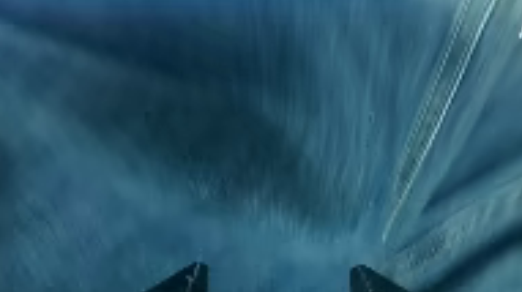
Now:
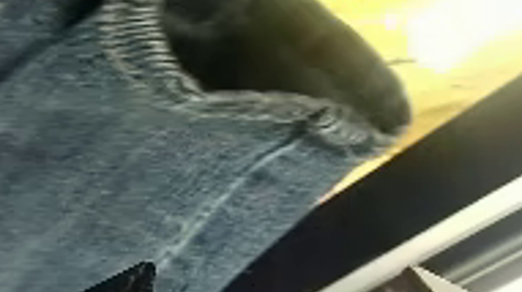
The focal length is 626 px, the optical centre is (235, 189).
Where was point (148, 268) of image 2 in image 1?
on the gripper
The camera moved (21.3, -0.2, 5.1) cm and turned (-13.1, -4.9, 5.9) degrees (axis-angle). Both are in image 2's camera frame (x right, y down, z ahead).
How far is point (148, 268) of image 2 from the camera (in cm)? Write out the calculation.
Same point in image 1: it moves with the camera, so can't triangulate
Depth ≈ 16.3 cm
